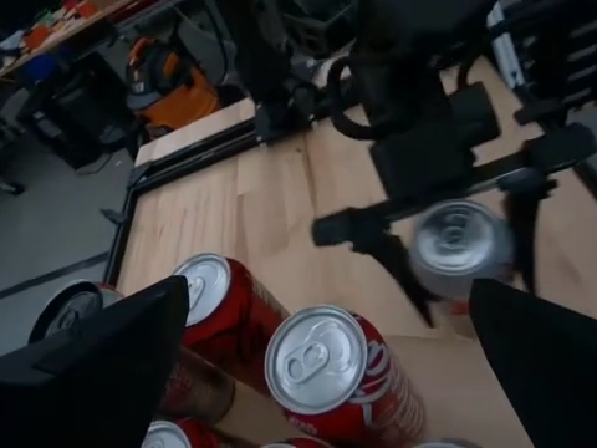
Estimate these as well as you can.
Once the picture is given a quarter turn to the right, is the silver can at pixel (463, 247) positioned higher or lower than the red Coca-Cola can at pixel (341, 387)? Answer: Lower.
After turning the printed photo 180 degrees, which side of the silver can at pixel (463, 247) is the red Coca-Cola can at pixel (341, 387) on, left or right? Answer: Right.
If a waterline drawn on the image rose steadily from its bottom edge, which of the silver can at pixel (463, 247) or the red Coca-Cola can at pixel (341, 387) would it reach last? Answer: The silver can.
